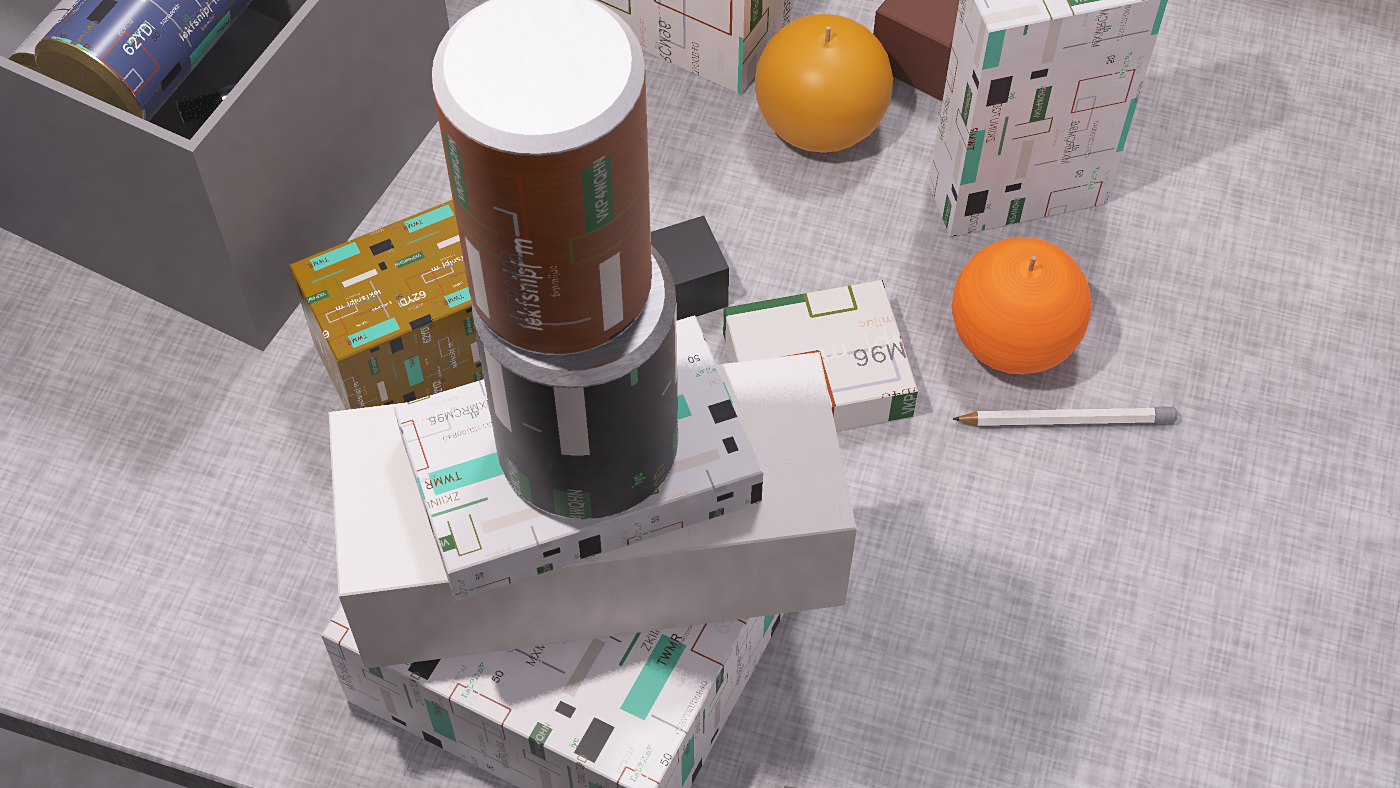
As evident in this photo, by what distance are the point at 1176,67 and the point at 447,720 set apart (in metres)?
0.578

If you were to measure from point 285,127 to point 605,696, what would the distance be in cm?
32.7

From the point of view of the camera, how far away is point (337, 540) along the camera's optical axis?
806mm

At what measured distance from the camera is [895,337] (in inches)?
39.70

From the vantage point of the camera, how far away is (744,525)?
81.0 cm

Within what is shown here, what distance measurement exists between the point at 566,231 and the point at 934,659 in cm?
40.0

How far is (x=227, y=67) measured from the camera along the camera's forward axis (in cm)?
113.2

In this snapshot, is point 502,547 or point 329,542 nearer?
point 502,547

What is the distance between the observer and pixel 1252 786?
0.912 meters

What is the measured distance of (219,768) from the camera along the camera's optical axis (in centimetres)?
91.6

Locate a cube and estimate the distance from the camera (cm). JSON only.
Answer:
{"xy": [694, 266], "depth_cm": 102.0}

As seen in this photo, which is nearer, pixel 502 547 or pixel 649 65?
pixel 502 547

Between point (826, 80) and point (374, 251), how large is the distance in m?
0.260

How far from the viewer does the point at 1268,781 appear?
913mm

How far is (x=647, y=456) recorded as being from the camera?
75.3 centimetres

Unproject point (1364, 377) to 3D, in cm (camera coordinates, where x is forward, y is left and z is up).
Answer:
(102.8, -35.0, 0.9)

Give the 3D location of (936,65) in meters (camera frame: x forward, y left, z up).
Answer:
(1.102, -0.133, 0.185)

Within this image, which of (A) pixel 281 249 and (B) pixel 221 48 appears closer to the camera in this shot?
(A) pixel 281 249

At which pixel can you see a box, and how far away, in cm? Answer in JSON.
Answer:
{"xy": [843, 343], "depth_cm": 100.6}
